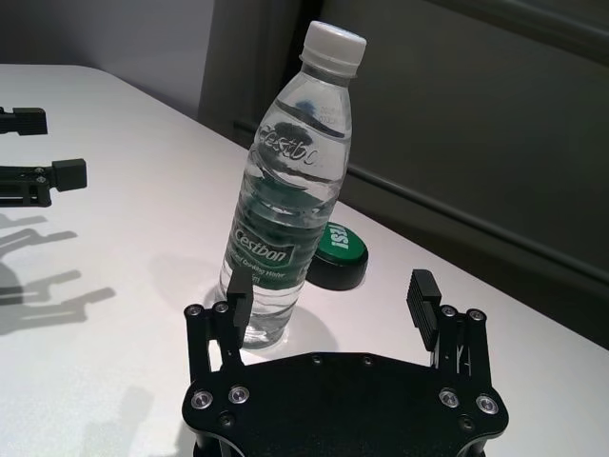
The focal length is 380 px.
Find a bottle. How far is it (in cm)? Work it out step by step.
Pixel: (295, 171)
Endpoints: (244, 172), (335, 201)
Apparent size = √((335 − 244)² + (201 − 172)²) = 96 px
Real size ≈ 5.9 cm
Distance = focal length × real size ÷ apparent size = 380 × 5.9 ÷ 96 = 23.4 cm
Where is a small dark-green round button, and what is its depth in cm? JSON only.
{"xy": [337, 268], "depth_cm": 37.8}
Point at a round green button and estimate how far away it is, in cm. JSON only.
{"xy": [341, 247], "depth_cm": 38.7}
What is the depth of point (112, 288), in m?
0.305
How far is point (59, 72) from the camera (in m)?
0.645
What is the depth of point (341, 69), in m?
0.197
